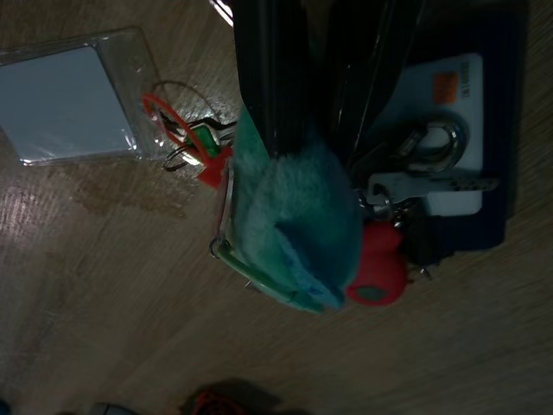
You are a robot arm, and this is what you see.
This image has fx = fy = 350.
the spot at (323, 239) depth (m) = 0.09
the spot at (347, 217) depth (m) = 0.09
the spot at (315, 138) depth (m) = 0.08
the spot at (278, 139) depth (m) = 0.08
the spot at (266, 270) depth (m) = 0.09
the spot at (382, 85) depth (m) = 0.07
